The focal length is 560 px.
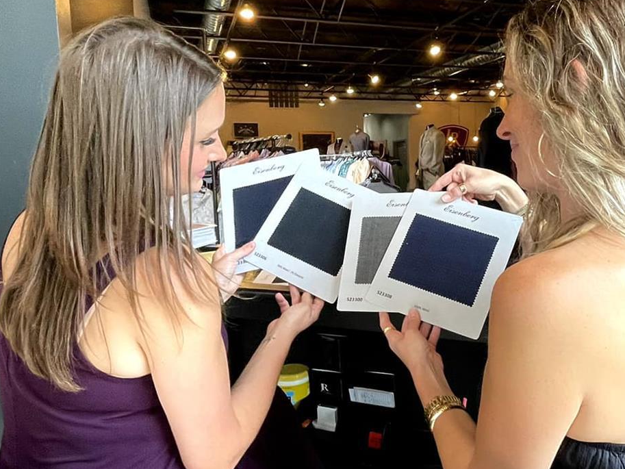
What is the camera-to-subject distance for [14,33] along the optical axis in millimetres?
1699

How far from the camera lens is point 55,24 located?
1685mm

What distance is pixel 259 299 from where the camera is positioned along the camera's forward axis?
1.33 m

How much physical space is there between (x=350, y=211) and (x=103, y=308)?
0.46 m

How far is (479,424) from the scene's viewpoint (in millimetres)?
756

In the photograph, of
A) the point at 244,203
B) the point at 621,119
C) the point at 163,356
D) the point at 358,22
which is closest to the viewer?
the point at 621,119

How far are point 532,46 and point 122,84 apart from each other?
2.08ft

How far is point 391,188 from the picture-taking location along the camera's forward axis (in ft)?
4.06

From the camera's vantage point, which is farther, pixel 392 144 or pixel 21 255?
pixel 392 144

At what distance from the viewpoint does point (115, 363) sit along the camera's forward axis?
2.97 ft

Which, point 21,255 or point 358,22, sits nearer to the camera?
point 21,255

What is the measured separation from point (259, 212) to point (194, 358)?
339 mm

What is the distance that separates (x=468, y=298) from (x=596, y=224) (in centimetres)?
33

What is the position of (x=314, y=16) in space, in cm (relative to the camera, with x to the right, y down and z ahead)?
(11, -374, 965)

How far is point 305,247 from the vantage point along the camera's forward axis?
113cm

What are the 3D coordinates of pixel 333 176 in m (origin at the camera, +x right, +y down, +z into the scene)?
(0.05, -0.12, 1.13)

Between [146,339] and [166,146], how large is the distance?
0.31 meters

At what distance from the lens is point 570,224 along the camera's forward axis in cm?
77

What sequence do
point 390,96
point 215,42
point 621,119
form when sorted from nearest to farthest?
1. point 621,119
2. point 215,42
3. point 390,96

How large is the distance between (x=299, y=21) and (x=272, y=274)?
10081 mm

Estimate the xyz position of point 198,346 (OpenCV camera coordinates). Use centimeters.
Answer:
(-16, 17, 89)

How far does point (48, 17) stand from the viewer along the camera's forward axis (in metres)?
1.68

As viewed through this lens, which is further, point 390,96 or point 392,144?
point 390,96
